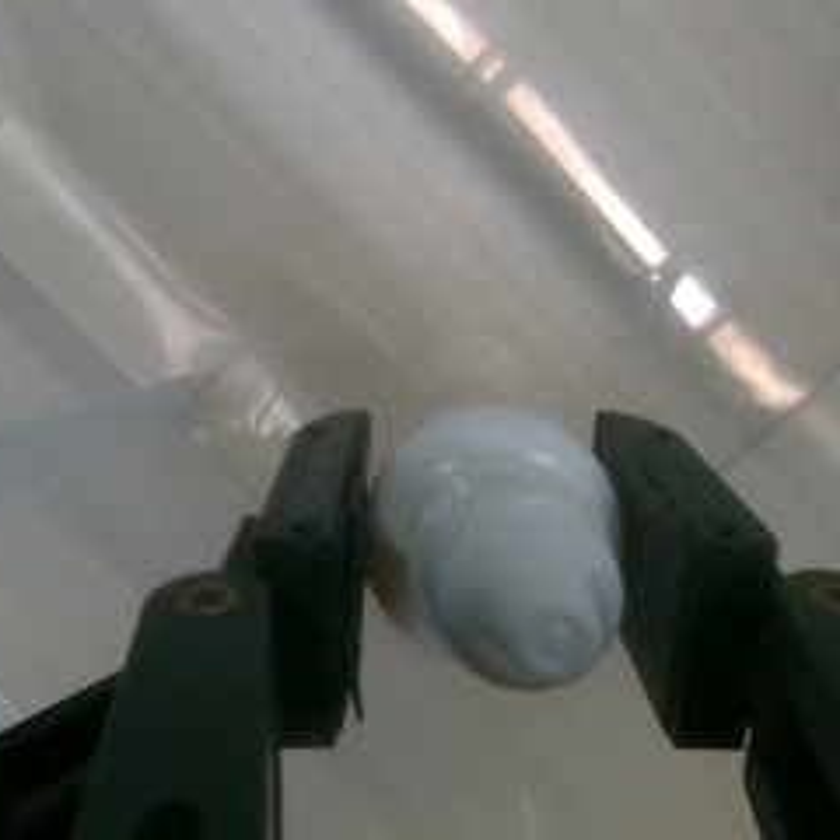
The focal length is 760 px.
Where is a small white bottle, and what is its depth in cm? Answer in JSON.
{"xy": [495, 498], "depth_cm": 7.9}
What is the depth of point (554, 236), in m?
0.158
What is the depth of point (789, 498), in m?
0.167
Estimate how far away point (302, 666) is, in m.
0.075
